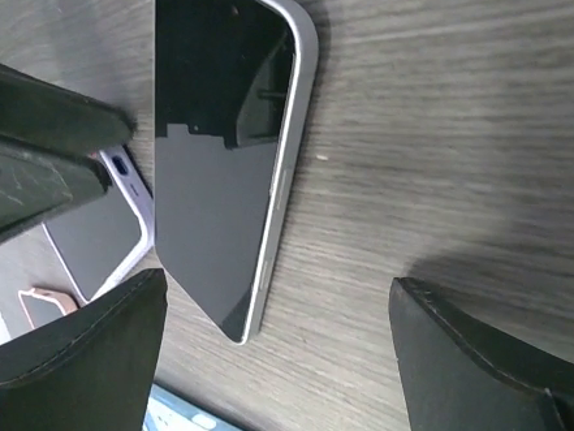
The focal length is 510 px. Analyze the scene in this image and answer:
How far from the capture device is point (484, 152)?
0.384 ft

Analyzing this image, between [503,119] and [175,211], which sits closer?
[503,119]

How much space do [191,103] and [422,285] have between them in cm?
10.2

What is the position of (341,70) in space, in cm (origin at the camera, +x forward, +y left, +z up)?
(13.8, -1.5, 3.9)

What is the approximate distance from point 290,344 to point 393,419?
0.050 meters

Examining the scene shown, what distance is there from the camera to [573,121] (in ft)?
0.332

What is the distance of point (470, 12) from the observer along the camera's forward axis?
0.108 meters

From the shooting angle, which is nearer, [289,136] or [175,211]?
[289,136]

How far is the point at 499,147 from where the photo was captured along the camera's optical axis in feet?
0.374

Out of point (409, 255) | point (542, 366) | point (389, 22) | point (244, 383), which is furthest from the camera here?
point (244, 383)

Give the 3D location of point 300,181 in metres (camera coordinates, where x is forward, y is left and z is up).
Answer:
(0.166, -0.004, 0.011)

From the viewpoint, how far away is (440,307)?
0.369 feet

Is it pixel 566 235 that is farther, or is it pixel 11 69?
pixel 11 69

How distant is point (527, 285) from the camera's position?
121 mm

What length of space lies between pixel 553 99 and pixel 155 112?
147mm

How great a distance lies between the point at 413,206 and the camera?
0.137m

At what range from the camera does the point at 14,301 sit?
1.980 feet

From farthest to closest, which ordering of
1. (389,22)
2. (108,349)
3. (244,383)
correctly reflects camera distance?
1. (244,383)
2. (389,22)
3. (108,349)

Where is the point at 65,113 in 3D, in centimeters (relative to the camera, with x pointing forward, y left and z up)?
(22.2, 9.7, 4.4)

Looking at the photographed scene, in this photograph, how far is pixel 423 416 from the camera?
0.373 ft

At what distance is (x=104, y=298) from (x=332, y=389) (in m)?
0.108

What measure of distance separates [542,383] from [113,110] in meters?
0.205

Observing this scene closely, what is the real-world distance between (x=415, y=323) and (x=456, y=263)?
0.023m
